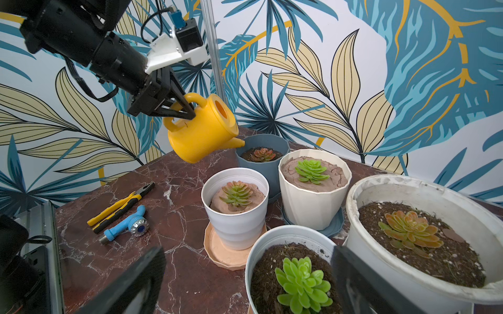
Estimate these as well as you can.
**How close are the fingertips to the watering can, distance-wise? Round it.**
Roughly 28cm

